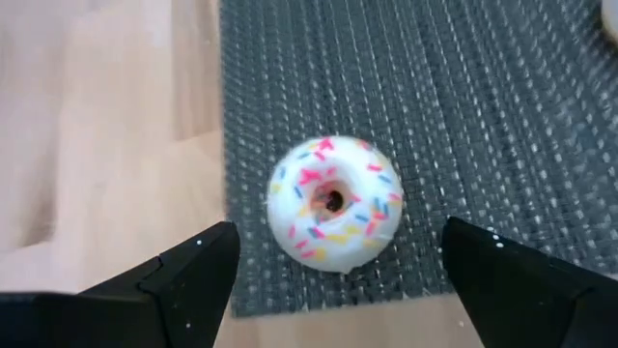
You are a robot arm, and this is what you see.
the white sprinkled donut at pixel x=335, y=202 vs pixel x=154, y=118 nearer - the white sprinkled donut at pixel x=335, y=202
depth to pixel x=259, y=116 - 142 mm
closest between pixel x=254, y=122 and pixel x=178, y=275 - pixel x=178, y=275
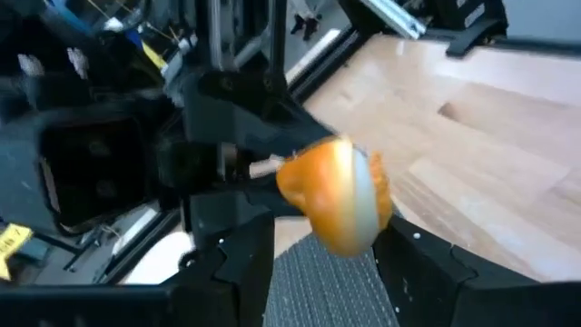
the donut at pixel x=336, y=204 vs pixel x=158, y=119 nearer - the donut at pixel x=336, y=204
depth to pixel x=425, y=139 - 297 mm
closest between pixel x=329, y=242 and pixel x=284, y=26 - pixel x=329, y=242
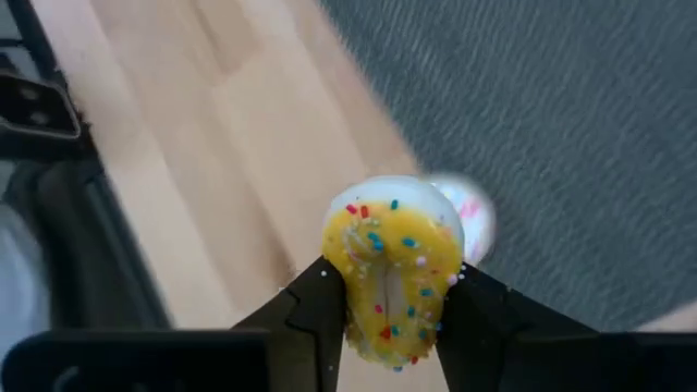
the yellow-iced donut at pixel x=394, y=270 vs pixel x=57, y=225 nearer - the yellow-iced donut at pixel x=394, y=270
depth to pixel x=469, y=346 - 72 mm
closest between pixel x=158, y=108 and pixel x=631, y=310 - pixel x=631, y=310
